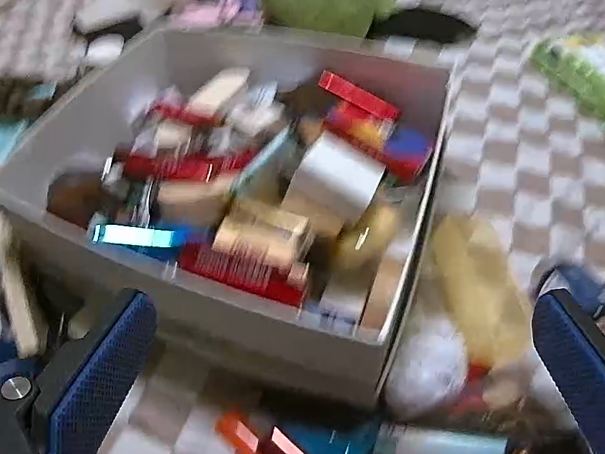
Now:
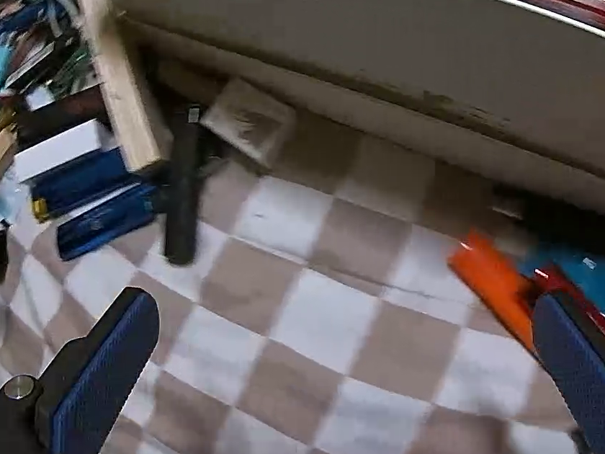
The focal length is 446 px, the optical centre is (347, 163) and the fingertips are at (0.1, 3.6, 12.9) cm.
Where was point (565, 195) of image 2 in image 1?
[293, 387]
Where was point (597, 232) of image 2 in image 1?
[319, 410]
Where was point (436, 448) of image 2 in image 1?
out of view
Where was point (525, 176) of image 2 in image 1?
[261, 375]
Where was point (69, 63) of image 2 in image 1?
out of view
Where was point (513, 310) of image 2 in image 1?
out of view
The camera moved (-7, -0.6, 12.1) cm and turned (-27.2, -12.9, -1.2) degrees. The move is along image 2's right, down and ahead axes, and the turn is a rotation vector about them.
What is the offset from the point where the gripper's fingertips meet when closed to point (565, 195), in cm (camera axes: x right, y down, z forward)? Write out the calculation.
Match in image 1: (293, 387)
Lens distortion: too large to triangulate
Depth by eye ≈ 17.9 cm
Right of the camera ≈ 9.6 cm
Down from the camera ≈ 1.4 cm
From the fingertips = (right, down, depth) − fingertips = (9.6, 1.4, 17.9) − (0.1, 3.6, 12.9) = (9.5, -2.2, 5.0) cm
Between the fingers? no
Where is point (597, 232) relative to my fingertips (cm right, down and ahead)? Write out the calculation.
Match in image 1: (319, 410)
Lens distortion: too large to triangulate
Depth by eye ≈ 17.6 cm
Right of the camera ≈ 11.3 cm
Down from the camera ≈ 3.1 cm
From the fingertips = (right, down, depth) − fingertips = (11.3, 3.1, 17.6) − (0.1, 3.6, 12.9) = (11.2, -0.5, 4.7) cm
Between the fingers? no
